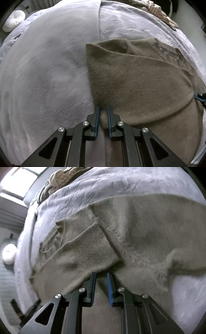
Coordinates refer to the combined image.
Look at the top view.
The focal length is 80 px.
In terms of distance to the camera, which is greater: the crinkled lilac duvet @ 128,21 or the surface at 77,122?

The crinkled lilac duvet @ 128,21

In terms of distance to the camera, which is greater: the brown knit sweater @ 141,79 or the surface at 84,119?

The brown knit sweater @ 141,79

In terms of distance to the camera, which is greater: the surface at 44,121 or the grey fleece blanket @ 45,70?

The grey fleece blanket @ 45,70

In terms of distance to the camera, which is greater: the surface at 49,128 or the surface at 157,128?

The surface at 157,128

